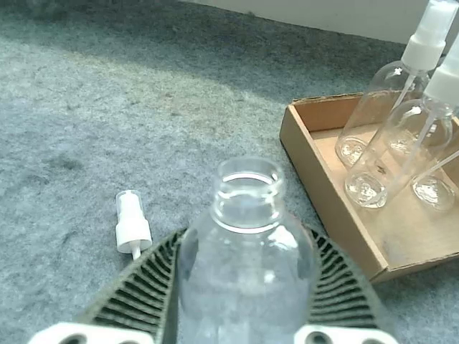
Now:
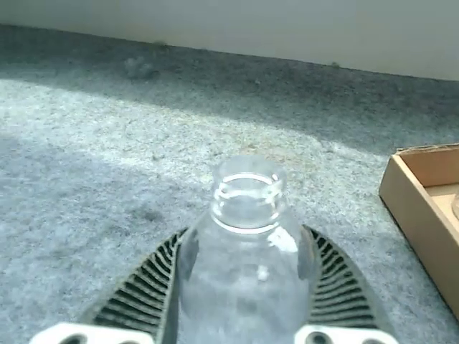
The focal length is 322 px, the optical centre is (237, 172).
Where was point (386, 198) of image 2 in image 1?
[284, 142]
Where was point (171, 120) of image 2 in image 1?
[85, 68]
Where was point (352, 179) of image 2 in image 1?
[258, 125]
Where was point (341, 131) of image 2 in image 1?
[252, 81]
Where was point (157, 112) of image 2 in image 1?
[68, 58]
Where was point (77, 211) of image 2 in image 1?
out of view
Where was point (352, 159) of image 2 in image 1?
[260, 107]
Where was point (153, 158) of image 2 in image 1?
[68, 107]
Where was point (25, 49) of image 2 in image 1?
out of view
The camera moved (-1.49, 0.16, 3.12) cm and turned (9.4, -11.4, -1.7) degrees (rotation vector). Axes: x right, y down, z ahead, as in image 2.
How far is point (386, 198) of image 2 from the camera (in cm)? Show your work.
Match in image 1: (284, 142)
Lens distortion: small
With the camera's turn undone = (284, 142) rotated by (-9.4, 11.4, 1.7) degrees = (352, 197)
Parallax in x = 352 - 386 = -34 px
Pixels from centre = 352 - 237 = 115 px
Depth = (focal length · move right - pixels from centre · move ahead) / parallax = (322 · (-1.49) - 115 · 3.12) / (-34) = (-479.78 - 358.8) / (-34) = -838.58 / (-34) = 24.7 cm
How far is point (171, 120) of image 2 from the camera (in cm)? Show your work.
Match in image 1: (85, 68)
Lens distortion: small
With the camera's turn undone = (85, 68) rotated by (-9.4, 11.4, 1.7) degrees = (164, 126)
Parallax in x = 164 - 171 = -7 px, too small to triangulate
Estimated depth ≈ 34.1 cm
